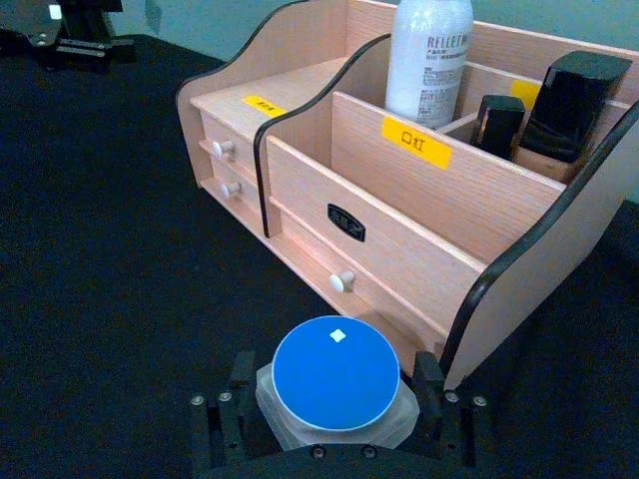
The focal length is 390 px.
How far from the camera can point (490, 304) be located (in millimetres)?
166

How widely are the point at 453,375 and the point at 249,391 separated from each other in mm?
104

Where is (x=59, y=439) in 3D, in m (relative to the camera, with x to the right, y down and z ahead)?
(-0.132, 0.103, 0.200)

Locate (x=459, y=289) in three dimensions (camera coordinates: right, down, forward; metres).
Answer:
(0.062, 0.022, 0.171)

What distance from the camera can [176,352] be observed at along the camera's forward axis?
0.777 ft

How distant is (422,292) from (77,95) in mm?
582

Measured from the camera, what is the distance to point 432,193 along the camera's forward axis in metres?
0.235

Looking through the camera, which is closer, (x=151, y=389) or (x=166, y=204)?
(x=151, y=389)

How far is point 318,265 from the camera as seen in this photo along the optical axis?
280mm

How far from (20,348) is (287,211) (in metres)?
0.186

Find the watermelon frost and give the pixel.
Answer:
(334, 374)

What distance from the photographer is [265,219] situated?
29.0 cm

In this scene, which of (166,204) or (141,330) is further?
(166,204)

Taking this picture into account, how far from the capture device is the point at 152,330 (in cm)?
24.9

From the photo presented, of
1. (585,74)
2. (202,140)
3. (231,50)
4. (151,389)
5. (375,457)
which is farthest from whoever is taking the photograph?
(231,50)

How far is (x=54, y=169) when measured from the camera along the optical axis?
0.400 metres

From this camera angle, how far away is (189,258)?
0.979ft

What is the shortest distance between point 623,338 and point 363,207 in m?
0.182
